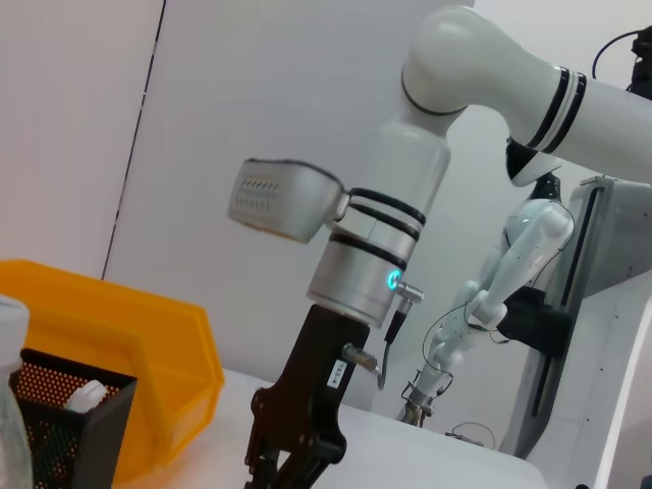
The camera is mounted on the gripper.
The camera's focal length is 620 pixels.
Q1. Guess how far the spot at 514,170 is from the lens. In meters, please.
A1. Looks like 2.006 m.

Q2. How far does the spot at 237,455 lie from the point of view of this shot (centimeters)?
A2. I'd say 55.9 cm.

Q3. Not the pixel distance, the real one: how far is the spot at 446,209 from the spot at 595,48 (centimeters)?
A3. 77.2 cm

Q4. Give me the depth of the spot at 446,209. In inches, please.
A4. It's 91.8 in away.

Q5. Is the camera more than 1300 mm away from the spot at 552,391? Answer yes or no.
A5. yes

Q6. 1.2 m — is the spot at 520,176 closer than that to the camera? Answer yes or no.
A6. no

